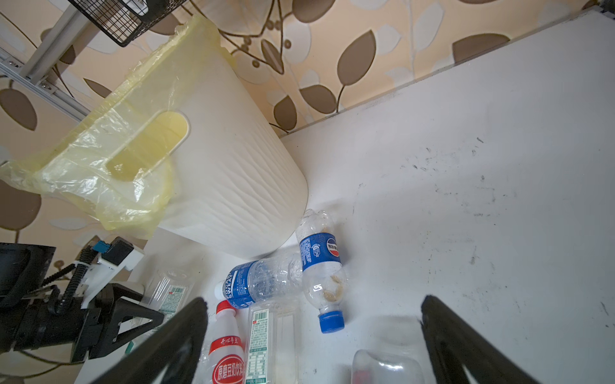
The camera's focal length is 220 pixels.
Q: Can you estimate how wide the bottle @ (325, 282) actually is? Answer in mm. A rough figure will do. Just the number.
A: 54
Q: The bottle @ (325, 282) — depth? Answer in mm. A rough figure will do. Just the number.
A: 283
